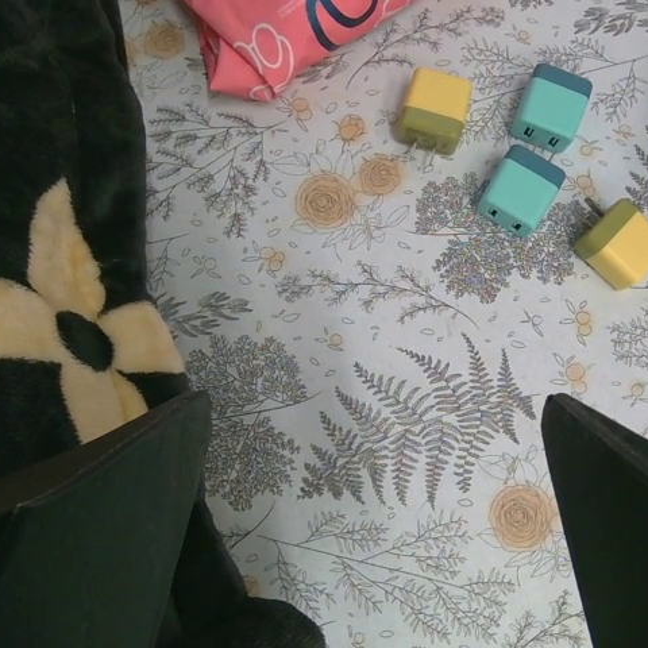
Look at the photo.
Reading the image from its left edge, does the teal plug at (520, 195) come later than the yellow plug at (624, 246)?

No.

If the teal plug at (520, 195) tows the yellow plug at (624, 246) behind it, which way is the pair heading in the image, left or right?

Left.

